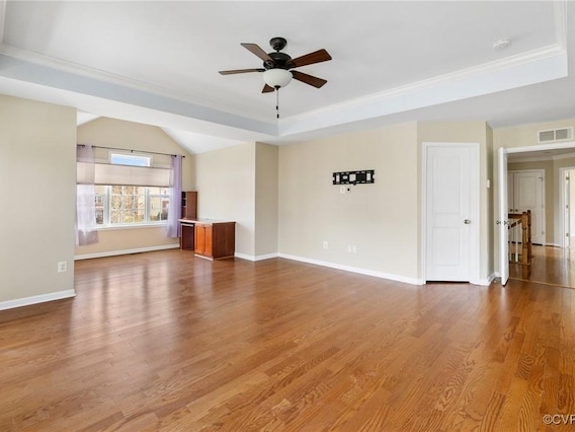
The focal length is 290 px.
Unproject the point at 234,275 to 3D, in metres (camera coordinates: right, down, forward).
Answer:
(-0.90, 1.00, 4.97)

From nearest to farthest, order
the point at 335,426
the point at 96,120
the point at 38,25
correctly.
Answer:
the point at 335,426 < the point at 38,25 < the point at 96,120

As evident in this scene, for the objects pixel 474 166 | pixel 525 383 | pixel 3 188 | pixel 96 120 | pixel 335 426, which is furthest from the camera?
pixel 96 120

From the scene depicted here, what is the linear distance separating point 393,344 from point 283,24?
2916mm

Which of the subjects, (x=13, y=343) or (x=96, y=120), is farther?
(x=96, y=120)

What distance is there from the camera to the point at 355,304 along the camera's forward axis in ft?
11.8

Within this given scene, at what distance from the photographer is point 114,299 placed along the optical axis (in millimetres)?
3725

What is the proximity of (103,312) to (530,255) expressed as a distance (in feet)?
26.2

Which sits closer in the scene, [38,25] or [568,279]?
[38,25]

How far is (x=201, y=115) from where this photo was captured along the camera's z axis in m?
4.40

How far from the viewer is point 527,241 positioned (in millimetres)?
6301

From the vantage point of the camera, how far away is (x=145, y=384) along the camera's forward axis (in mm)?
2001

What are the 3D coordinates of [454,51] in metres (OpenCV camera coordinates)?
(1.64, -1.63, 2.95)

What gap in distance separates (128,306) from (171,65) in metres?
2.82

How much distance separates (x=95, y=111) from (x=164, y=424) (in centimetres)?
395

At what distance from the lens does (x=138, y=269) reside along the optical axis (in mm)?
5382

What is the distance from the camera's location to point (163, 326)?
116 inches

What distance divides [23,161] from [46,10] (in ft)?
6.29

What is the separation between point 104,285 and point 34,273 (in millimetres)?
938

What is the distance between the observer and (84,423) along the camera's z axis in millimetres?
1642

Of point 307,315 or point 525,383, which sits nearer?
point 525,383

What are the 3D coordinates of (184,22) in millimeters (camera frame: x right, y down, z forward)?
(-875, -1639, 2493)

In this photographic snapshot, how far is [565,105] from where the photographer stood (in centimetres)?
364
